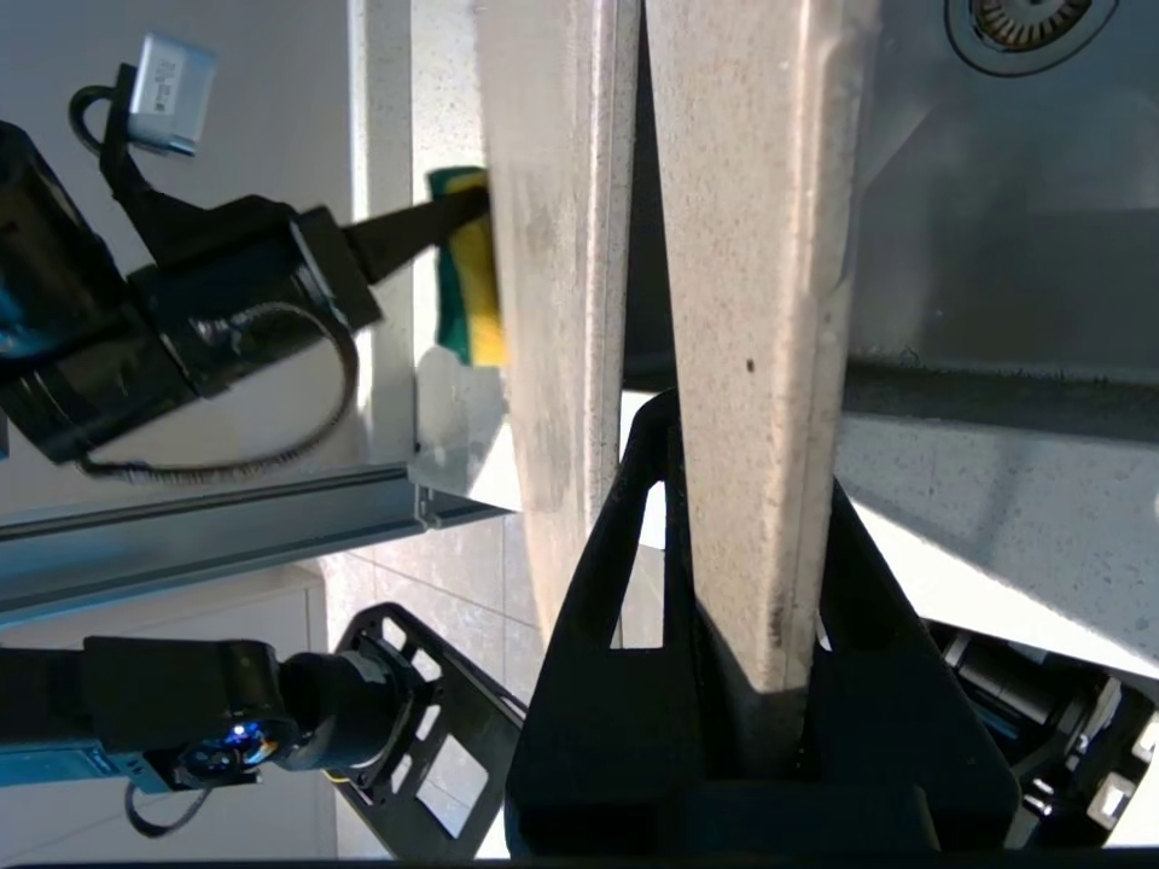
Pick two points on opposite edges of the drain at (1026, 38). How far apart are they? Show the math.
Actual size ≈ 9.1 cm
Edges: (950, 38), (1091, 38)
Apparent size = 1091 − 950 = 141 px
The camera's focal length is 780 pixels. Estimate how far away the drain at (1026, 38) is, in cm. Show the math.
Distance = focal length × actual size / apparent size = 780 × 9.1 / 141 = 50.3 cm
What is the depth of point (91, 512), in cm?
54.3
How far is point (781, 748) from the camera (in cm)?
8.0
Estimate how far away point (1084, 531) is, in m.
0.327
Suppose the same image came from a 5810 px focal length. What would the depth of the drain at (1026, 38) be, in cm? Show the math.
Distance = focal length × actual size / apparent size = 5810 × 9.1 / 141 = 375.0 cm
